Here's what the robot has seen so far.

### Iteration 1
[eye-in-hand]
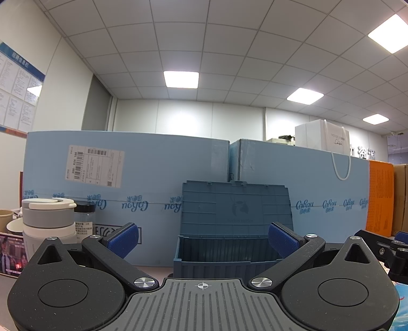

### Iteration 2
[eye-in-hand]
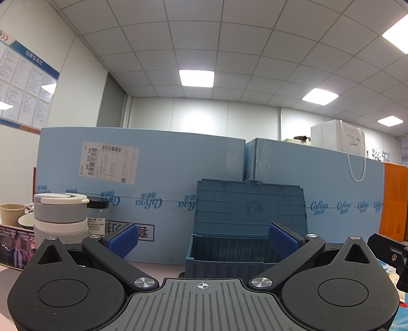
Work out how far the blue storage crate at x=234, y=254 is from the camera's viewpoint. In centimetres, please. 29.8
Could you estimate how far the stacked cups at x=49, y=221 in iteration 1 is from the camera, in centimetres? 17.2
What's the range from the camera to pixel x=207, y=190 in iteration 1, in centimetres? 34.7
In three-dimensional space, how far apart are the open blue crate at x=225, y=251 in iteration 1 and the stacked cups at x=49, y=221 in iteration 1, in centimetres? 26.3
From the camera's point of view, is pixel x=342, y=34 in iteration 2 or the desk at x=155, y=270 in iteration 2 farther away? pixel x=342, y=34 in iteration 2
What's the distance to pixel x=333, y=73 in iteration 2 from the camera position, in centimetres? 233.4
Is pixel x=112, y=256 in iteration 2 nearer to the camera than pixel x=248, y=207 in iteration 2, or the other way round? pixel x=112, y=256 in iteration 2
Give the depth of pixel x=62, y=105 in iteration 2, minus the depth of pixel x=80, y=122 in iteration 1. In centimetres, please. -76.8
